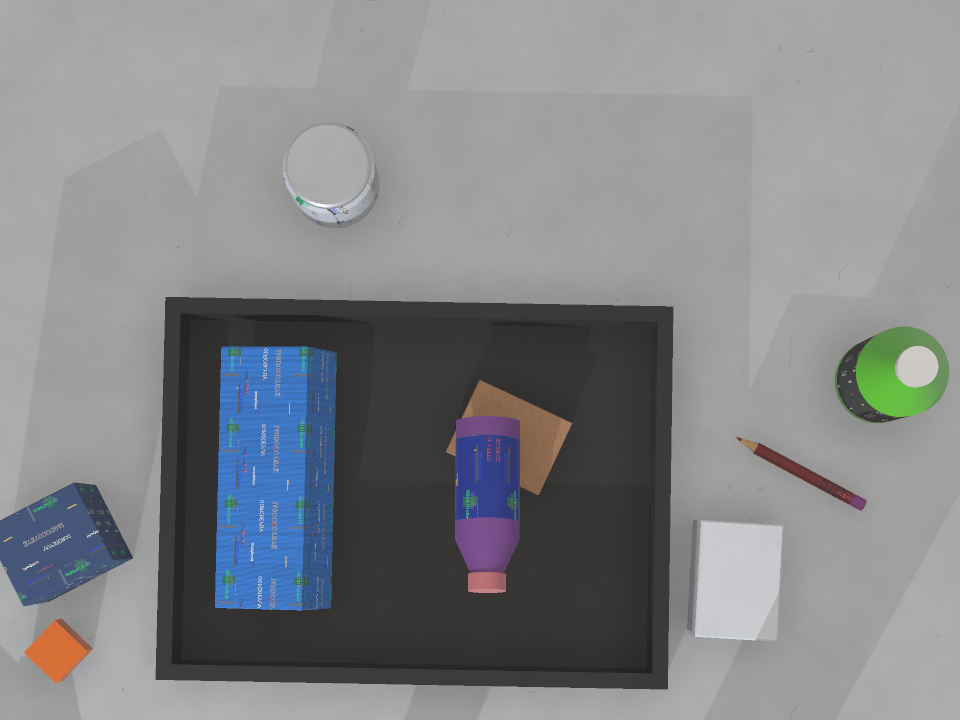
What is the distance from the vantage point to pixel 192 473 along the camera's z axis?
7.278 ft

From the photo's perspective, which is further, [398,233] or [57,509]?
[398,233]

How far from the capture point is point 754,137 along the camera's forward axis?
223.8 cm

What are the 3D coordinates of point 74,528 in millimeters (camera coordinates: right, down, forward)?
(-310, 129, 2095)

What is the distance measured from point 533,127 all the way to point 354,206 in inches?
7.61

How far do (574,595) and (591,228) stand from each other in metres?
0.299

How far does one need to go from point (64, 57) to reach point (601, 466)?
0.552 meters

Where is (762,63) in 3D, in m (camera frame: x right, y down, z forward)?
(0.231, -0.243, 2.242)

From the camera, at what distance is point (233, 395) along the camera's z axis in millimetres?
2154

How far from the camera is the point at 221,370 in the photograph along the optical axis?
84.98 inches

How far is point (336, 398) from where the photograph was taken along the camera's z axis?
87.48 inches

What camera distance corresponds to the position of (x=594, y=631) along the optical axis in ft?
7.253

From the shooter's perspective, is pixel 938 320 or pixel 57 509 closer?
pixel 57 509

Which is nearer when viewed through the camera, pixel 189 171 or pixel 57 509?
pixel 57 509

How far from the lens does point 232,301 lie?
2.155 metres

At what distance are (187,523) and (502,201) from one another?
14.41 inches

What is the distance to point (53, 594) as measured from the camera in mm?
2142
